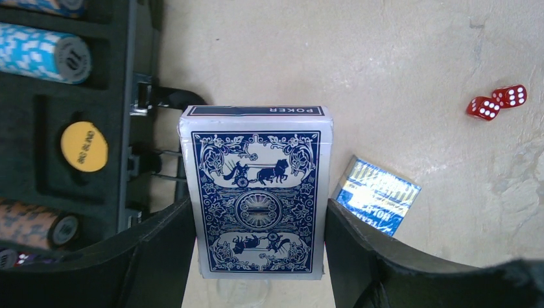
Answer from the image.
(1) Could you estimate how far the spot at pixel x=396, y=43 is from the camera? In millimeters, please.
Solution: 251mm.
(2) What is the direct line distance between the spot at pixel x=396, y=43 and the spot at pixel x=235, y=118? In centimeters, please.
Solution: 20.3cm.
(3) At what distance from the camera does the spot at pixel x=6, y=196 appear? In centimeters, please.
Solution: 26.2cm.
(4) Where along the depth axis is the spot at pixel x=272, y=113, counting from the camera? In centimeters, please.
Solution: 12.3cm.
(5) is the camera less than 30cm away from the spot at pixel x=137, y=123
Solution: Yes.
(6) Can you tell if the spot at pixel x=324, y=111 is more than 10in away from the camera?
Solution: No.
